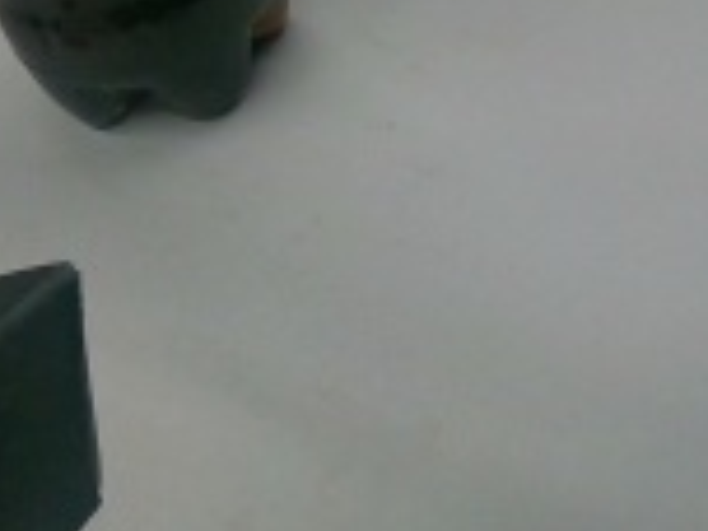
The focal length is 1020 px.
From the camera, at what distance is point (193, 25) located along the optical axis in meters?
0.207

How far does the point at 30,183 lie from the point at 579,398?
13.3 centimetres

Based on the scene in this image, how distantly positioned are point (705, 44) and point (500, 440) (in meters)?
0.110

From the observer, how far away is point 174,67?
21.3cm

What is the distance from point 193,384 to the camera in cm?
19.2

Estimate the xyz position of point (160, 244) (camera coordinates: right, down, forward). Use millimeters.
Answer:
(-39, -5, 216)

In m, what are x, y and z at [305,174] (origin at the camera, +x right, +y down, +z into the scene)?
(-0.010, -0.020, 0.221)

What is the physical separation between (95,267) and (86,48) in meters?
0.044

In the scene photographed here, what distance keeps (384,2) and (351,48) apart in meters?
0.019

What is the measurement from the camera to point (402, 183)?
0.700ft

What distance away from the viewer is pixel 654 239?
0.191m

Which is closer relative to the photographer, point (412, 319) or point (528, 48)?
point (412, 319)

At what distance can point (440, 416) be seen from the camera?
0.580ft

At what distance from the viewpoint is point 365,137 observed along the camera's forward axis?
0.736 feet

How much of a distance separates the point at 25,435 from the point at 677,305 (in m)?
0.129

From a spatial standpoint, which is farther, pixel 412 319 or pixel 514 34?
pixel 514 34

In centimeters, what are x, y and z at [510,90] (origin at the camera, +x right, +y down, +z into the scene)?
(3.6, -3.9, 22.5)

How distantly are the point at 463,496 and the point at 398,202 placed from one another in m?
0.068

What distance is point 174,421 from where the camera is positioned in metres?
0.188

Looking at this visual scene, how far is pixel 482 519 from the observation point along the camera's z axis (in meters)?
0.164
